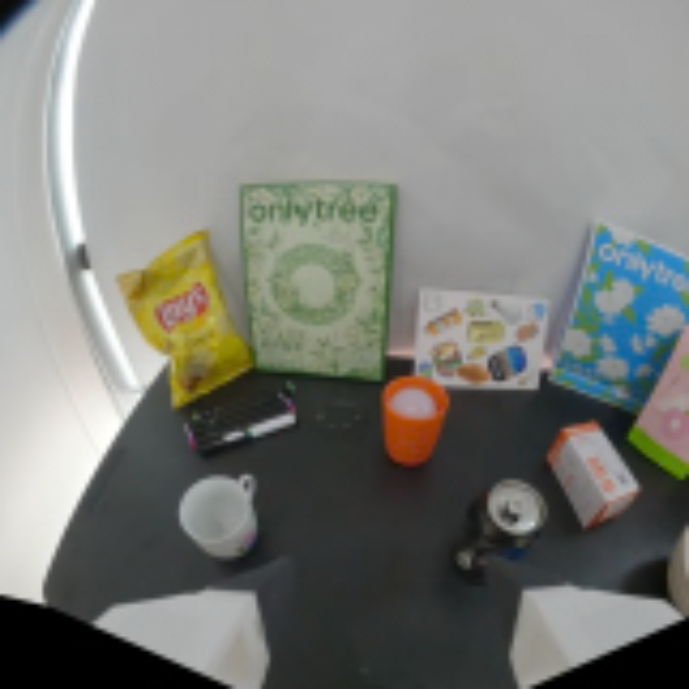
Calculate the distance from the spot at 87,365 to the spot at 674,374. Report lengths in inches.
38.7 inches

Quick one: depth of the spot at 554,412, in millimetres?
503 millimetres

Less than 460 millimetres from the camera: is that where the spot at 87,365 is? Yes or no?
no

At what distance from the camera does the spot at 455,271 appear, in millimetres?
516 millimetres

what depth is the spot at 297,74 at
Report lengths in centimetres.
37.3 centimetres

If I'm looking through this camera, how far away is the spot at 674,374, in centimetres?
37.2 centimetres

